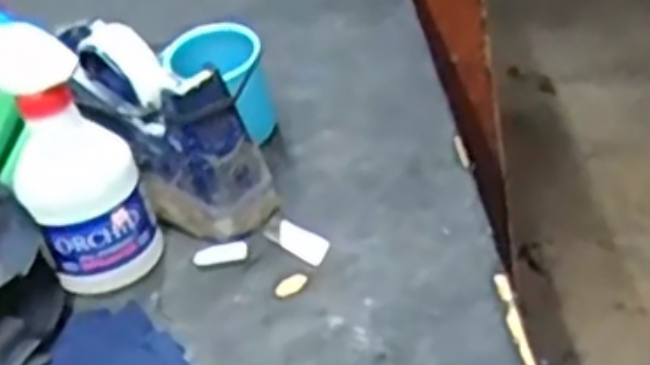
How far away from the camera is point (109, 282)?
2.430 feet

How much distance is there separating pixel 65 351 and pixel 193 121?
173mm

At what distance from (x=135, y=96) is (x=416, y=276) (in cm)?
24.7

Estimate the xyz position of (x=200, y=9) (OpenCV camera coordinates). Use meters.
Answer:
(-0.130, -0.182, 1.120)

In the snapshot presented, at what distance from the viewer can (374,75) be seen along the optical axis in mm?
895

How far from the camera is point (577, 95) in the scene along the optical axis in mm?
2320

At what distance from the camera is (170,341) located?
0.687 metres

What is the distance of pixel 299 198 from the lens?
0.784m

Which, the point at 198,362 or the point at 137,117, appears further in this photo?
the point at 137,117

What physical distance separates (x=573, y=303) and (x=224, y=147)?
1.180 m

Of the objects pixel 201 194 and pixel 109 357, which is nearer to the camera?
pixel 109 357

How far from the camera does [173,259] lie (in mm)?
759

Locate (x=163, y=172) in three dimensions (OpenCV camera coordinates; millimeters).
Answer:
(-114, -7, 758)

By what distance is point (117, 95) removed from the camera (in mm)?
783

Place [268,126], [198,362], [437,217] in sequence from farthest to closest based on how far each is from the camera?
1. [268,126]
2. [437,217]
3. [198,362]

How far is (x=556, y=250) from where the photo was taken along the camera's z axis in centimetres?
191.1

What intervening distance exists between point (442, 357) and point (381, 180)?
0.192 m

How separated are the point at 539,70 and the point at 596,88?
0.443 feet

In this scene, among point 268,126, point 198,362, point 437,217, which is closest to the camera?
point 198,362

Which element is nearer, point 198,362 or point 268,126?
point 198,362

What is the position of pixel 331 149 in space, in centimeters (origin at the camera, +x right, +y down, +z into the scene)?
(0.5, -2.6, 82.4)

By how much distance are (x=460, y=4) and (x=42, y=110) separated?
83.2 centimetres

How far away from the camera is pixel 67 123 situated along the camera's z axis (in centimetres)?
69.6
